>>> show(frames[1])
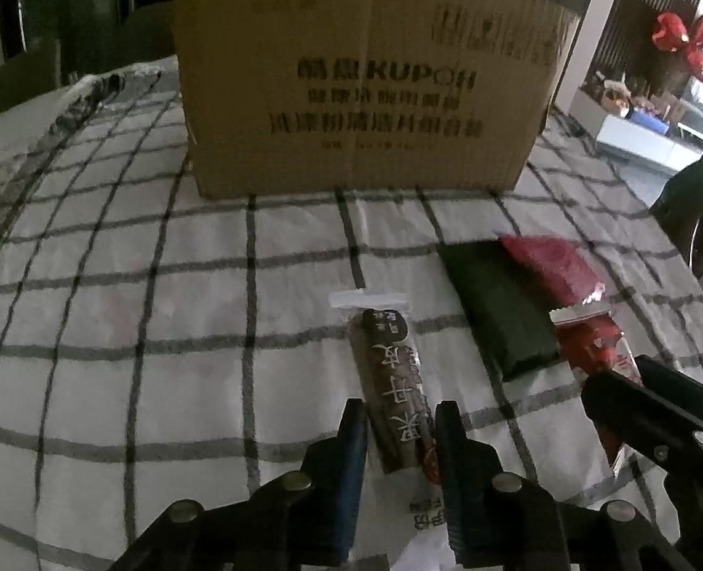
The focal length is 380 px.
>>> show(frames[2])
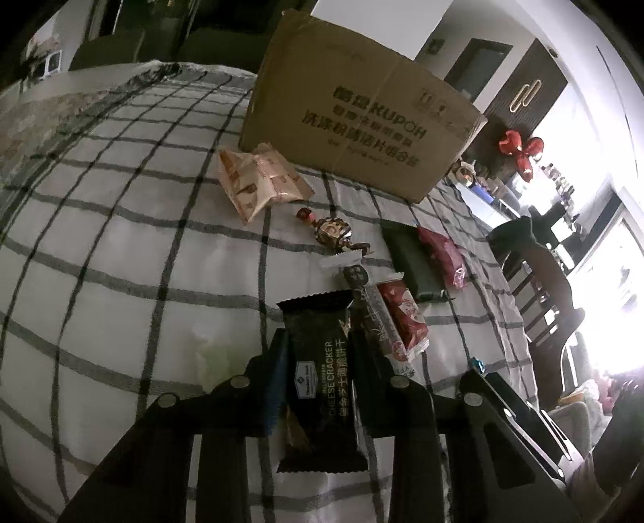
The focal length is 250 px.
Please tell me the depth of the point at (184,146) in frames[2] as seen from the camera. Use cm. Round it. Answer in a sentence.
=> Along the camera's viewing axis, the point at (184,146) in frames[2] is 19 cm out.
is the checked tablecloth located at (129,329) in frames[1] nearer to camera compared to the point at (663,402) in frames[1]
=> no
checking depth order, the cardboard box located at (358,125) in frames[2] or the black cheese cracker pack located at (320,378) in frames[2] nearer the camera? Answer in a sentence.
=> Looking at the cardboard box located at (358,125) in frames[2] and the black cheese cracker pack located at (320,378) in frames[2], what sits nearer the lens is the black cheese cracker pack.
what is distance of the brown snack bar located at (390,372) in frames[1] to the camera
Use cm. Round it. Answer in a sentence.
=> The brown snack bar located at (390,372) in frames[1] sits 13 cm from the camera.
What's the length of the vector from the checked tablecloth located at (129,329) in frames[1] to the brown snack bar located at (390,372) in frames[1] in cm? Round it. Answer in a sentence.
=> The distance from the checked tablecloth located at (129,329) in frames[1] to the brown snack bar located at (390,372) in frames[1] is 14 cm.
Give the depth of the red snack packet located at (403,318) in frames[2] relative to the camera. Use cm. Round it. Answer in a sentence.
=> The red snack packet located at (403,318) in frames[2] is at a depth of 15 cm.
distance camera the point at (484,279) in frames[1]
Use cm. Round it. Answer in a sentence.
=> The camera is separated from the point at (484,279) in frames[1] by 19 cm.
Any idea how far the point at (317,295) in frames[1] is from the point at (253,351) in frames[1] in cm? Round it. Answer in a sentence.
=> In the real scene, the point at (317,295) in frames[1] and the point at (253,351) in frames[1] are separated by 4 cm, point to point.
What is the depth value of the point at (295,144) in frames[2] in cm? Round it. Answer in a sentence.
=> The z-distance from the camera to the point at (295,144) in frames[2] is 21 cm.
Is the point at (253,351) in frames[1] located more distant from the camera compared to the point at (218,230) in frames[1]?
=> no
